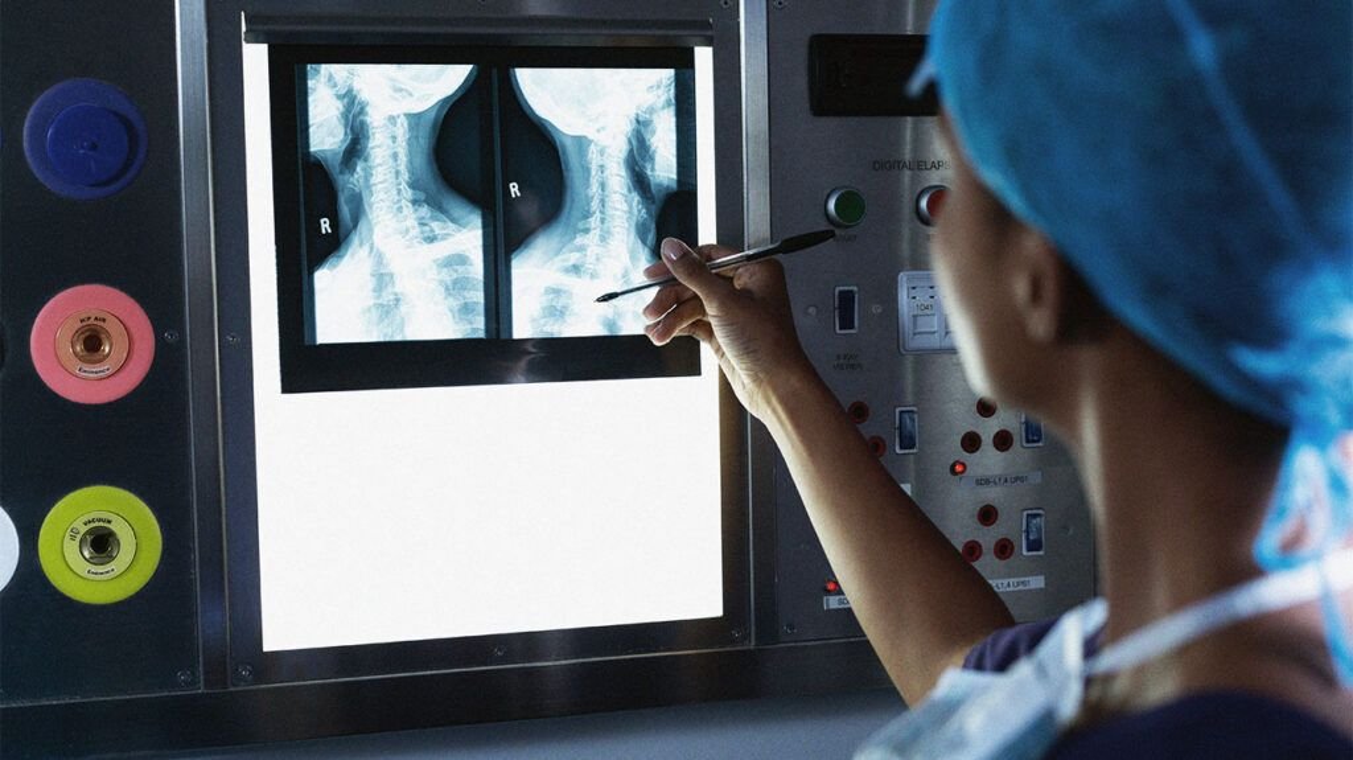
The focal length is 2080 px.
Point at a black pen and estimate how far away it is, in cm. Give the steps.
Pixel: (740, 259)
Endpoints: (597, 300), (835, 230)
Size in pixels = sqrt((835 - 597)**2 + (300 - 230)**2) = 248 px
True size ~ 16.8 cm
Depth = focal length * true size / size in pixels = 2080 * 16.8 / 248 = 140.9 cm
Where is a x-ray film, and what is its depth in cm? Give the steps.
Pixel: (481, 213)
Endpoints: (278, 245), (708, 172)
Size in pixels = sqrt((708 - 278)**2 + (245 - 172)**2) = 436 px
True size ~ 30.6 cm
Depth = focal length * true size / size in pixels = 2080 * 30.6 / 436 = 146.0 cm
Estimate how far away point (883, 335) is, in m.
1.538
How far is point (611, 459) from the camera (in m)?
1.491
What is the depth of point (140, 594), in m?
1.420
